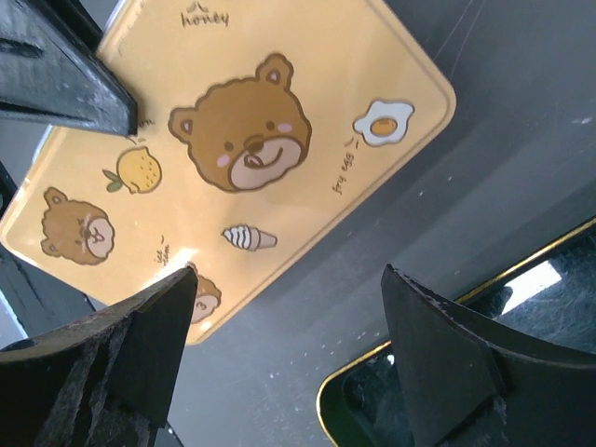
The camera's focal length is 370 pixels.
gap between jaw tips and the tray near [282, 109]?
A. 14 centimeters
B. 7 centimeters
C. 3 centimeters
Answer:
B. 7 centimeters
